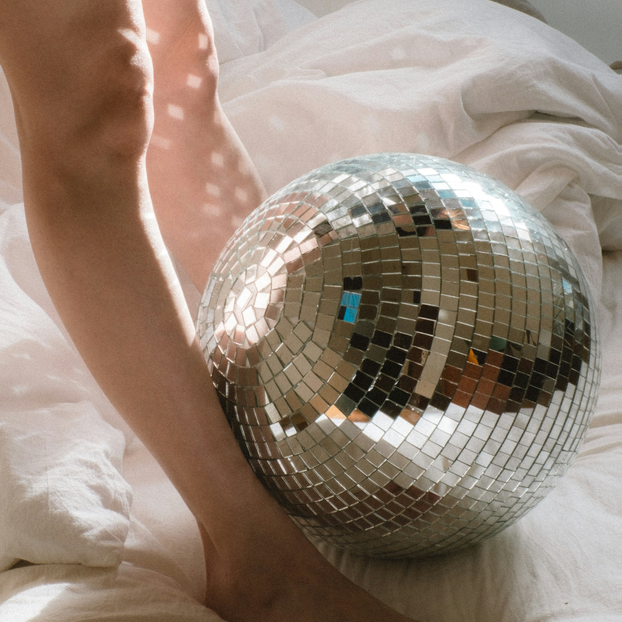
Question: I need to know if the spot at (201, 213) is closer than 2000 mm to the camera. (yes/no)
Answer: yes

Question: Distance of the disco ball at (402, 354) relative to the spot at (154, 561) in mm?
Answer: about 299 mm

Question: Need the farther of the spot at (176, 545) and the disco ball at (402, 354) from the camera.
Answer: the spot at (176, 545)

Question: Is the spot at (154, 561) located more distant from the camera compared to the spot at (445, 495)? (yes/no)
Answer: yes

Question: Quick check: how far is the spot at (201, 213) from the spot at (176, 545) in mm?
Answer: about 340 mm

